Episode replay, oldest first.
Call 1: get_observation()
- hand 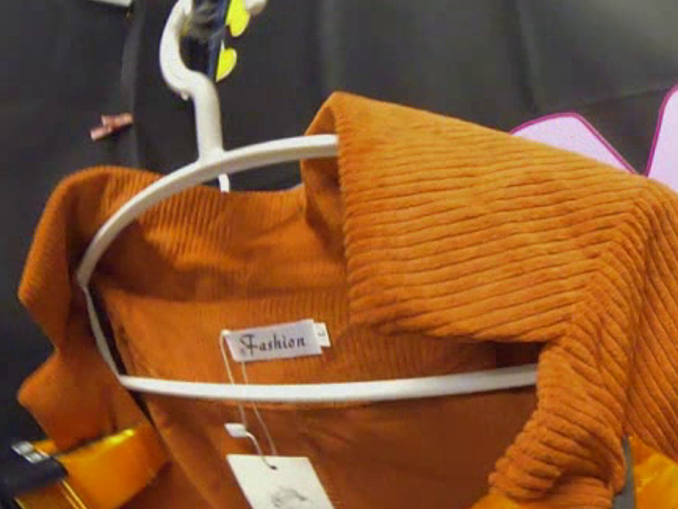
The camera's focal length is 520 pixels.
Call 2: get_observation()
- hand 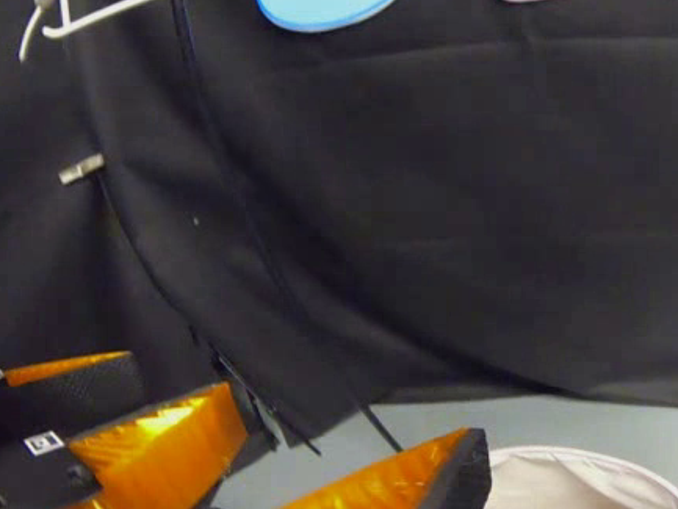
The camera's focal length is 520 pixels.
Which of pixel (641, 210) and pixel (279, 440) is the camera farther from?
pixel (279, 440)

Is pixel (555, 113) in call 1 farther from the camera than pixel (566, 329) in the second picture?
no

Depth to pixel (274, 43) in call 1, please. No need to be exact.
83 cm

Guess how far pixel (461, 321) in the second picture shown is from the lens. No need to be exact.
87 cm

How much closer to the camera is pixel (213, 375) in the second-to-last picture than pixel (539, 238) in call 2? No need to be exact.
49 cm

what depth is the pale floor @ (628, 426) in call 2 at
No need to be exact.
89 cm

